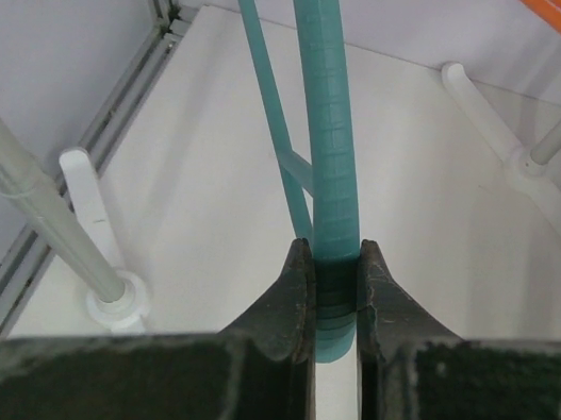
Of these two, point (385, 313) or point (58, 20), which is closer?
point (385, 313)

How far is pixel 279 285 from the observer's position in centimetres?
10.3

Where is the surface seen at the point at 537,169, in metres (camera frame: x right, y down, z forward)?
(0.325, -0.051, 0.539)

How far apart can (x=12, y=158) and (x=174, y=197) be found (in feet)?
1.02

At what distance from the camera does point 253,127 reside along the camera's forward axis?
601 millimetres

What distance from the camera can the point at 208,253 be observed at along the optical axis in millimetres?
529

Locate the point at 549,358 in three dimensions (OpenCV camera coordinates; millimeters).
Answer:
(20, 11, 31)

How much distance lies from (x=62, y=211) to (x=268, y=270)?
254 mm

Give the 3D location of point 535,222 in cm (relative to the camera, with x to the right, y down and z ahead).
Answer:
(32.5, 1.7, 54.3)

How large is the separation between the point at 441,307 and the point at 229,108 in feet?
1.20

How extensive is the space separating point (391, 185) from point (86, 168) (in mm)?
356

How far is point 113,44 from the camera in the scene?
630mm

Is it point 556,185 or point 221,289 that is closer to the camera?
point 221,289

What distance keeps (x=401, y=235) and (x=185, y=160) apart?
0.915 feet

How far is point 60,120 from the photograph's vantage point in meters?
0.58

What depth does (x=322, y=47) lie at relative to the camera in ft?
0.36

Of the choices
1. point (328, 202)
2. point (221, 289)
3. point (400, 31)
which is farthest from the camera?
point (400, 31)

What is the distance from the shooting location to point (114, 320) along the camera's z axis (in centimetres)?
47.0

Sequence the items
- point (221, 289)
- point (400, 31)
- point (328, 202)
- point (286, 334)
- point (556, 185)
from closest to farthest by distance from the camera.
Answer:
1. point (286, 334)
2. point (328, 202)
3. point (221, 289)
4. point (556, 185)
5. point (400, 31)

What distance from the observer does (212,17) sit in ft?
2.24

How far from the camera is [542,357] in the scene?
0.102 ft

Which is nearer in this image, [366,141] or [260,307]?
[260,307]

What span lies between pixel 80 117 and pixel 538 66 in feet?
2.02
